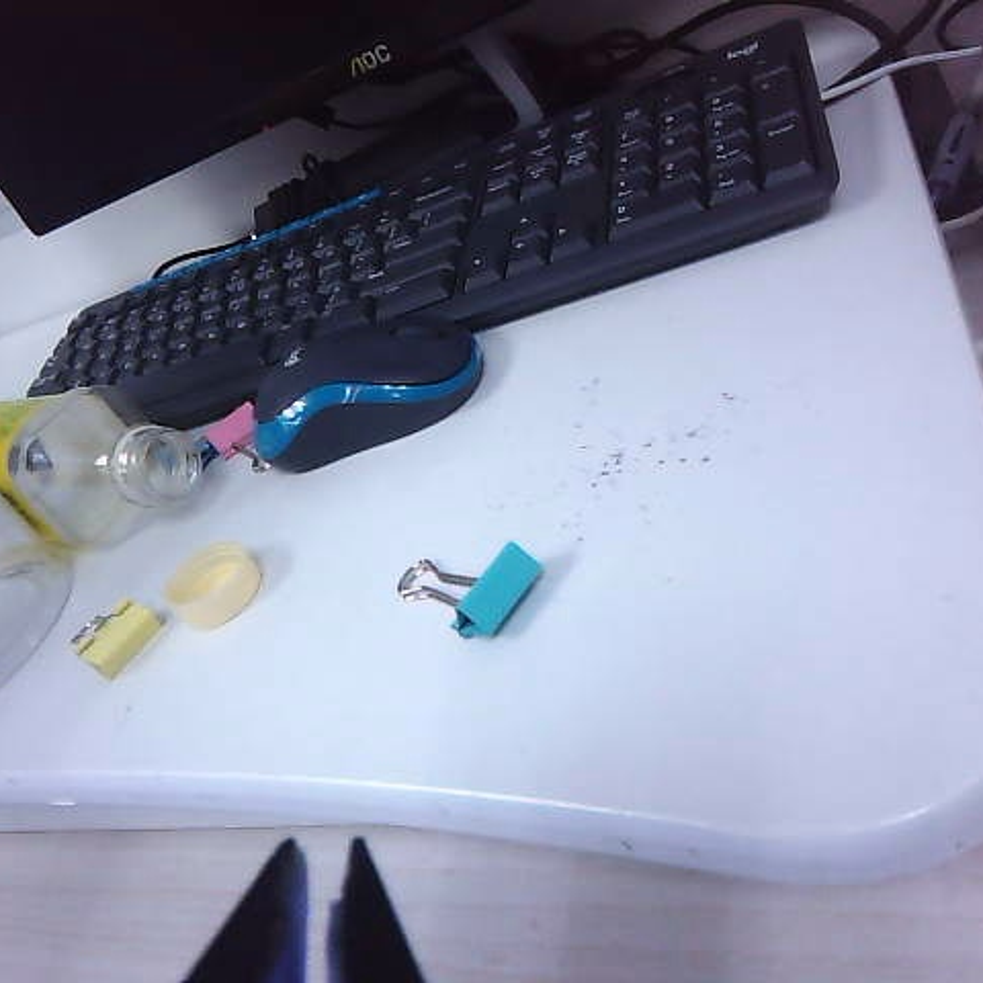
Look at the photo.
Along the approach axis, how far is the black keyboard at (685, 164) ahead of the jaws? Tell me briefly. I'd say 316 millimeters.
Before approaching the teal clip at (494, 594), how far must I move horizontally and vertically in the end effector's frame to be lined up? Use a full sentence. The gripper should go 27 millimeters to the right and 71 millimeters down.
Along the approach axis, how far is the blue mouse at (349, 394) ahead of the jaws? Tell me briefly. I'd say 249 millimeters.
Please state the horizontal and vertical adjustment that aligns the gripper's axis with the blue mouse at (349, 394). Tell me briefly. It's 22 millimeters to the left and 68 millimeters down.
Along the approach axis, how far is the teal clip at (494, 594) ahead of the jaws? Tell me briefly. I'd say 133 millimeters.
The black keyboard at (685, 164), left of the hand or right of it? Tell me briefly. Right, I think.
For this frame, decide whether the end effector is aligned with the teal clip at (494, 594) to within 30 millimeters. no
